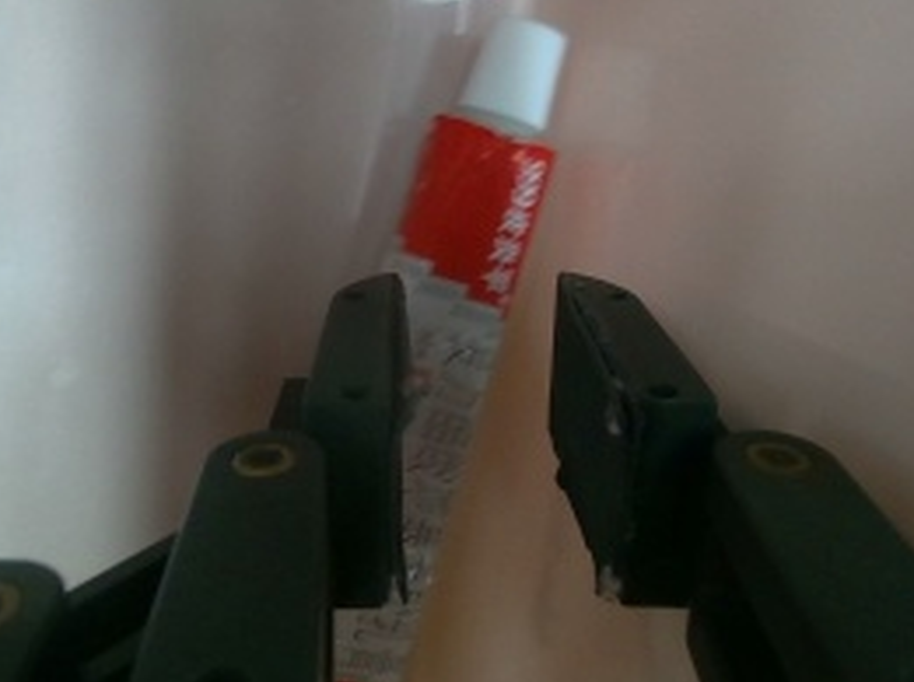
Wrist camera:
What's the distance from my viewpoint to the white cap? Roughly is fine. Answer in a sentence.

Its depth is about 12 cm.

